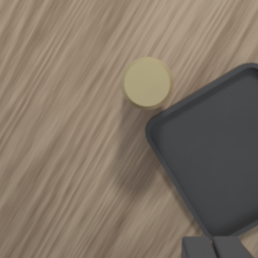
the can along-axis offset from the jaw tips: 25 centimeters
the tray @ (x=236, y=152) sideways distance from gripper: right by 13 centimeters
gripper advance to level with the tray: 36 centimeters
